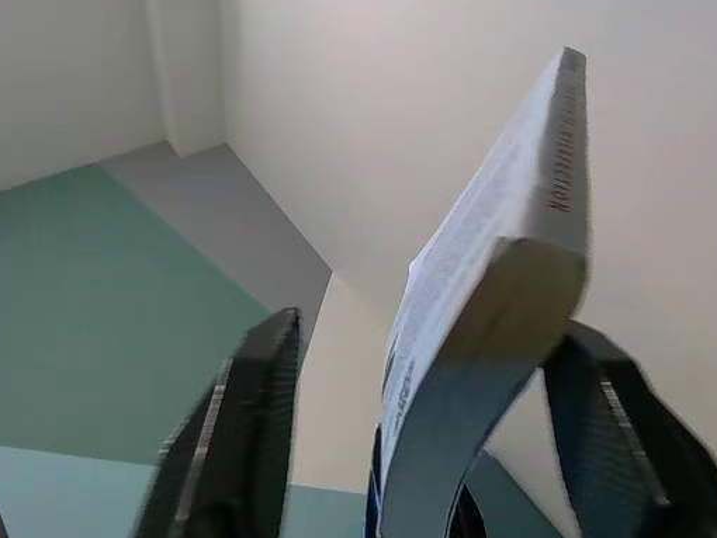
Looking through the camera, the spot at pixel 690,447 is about 73mm away.
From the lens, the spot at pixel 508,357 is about 84mm away.
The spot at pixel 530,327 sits 81mm from the camera.
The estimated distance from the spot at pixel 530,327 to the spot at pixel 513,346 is 4mm.
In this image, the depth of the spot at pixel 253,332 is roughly 92mm.
